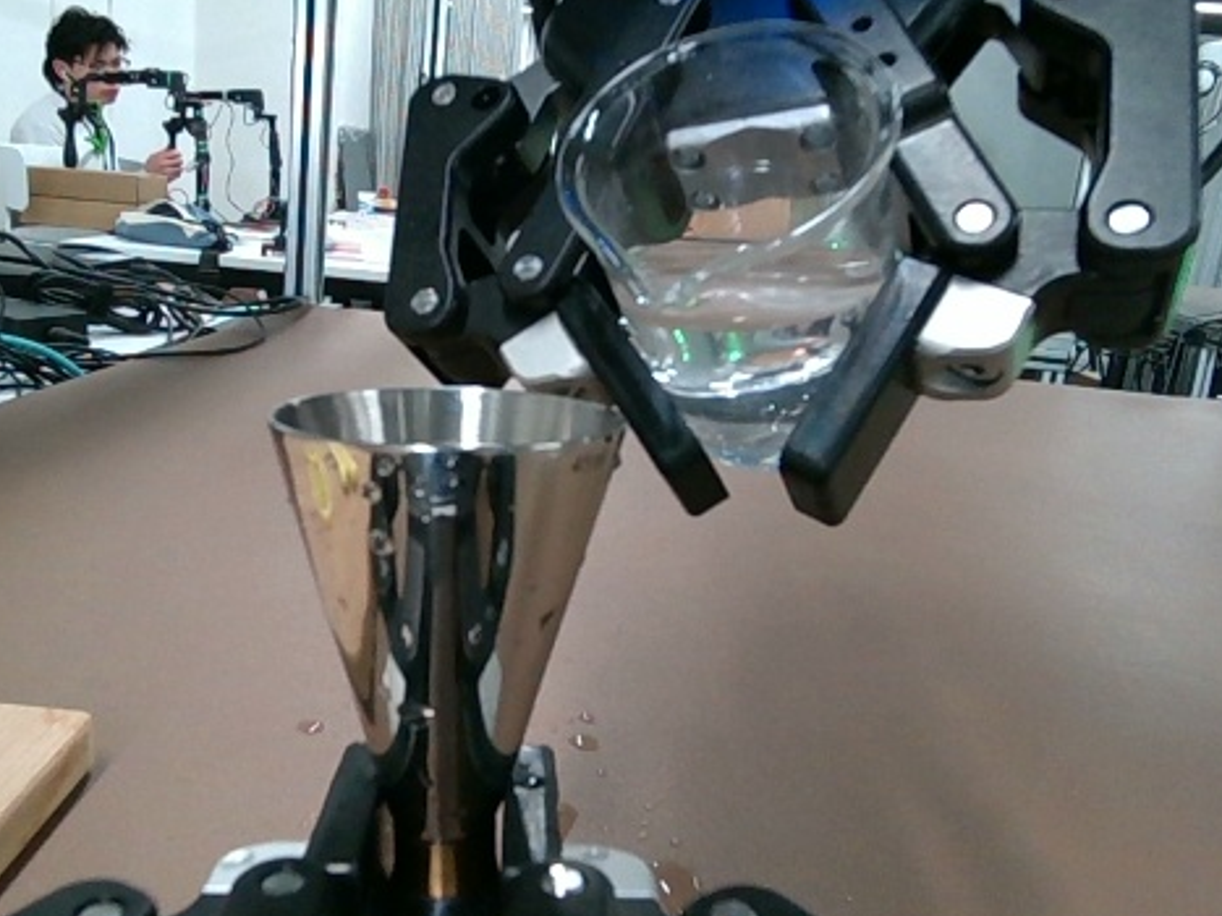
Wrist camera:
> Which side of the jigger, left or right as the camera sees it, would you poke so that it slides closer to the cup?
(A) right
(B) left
B
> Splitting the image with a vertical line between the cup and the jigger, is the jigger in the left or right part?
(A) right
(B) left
B
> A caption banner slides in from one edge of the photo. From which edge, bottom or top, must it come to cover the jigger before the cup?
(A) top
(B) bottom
B
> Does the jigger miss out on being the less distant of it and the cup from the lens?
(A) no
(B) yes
A
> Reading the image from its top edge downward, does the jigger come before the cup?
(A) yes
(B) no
B
